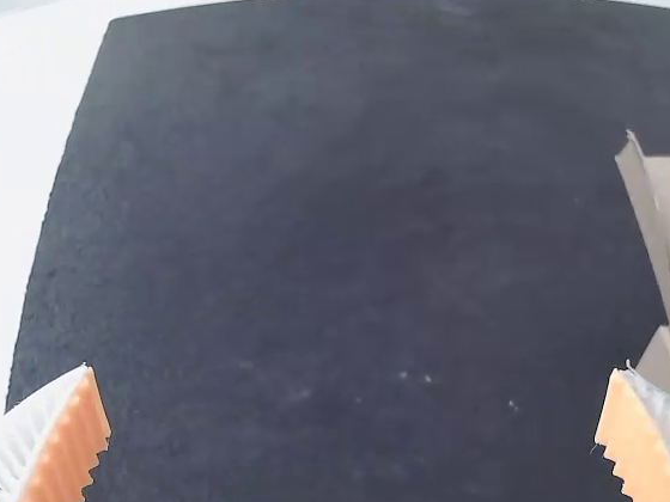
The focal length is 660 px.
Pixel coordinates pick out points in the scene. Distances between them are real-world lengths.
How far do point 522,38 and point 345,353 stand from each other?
52.3 centimetres

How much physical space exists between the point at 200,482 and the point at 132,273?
189 mm

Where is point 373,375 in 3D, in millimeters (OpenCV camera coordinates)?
(26, 83, 432)

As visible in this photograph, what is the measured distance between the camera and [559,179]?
1.876ft

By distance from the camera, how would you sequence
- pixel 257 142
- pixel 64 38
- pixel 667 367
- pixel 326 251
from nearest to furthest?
1. pixel 667 367
2. pixel 326 251
3. pixel 257 142
4. pixel 64 38

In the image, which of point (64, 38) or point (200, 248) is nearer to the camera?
point (200, 248)

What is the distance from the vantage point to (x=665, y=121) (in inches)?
25.63

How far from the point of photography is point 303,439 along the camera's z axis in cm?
39.9

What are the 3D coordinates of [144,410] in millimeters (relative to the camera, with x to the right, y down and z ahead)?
(-128, 105, 412)

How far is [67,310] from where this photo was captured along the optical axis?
0.471m

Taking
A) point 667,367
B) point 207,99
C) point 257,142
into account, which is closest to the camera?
point 667,367

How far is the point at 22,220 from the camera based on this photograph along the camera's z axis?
546 millimetres

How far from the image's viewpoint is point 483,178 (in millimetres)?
571

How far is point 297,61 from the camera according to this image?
71.8 centimetres

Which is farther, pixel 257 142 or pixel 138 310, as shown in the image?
pixel 257 142

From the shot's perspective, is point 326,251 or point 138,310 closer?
point 138,310

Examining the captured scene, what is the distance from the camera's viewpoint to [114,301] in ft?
1.564

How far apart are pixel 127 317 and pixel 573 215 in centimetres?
37.5

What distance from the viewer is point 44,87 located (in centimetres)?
71.2

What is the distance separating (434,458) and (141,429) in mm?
189

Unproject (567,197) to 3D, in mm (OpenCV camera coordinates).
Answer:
(206, -49, 555)

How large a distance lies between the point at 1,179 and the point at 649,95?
733mm

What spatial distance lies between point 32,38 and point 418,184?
63.2cm
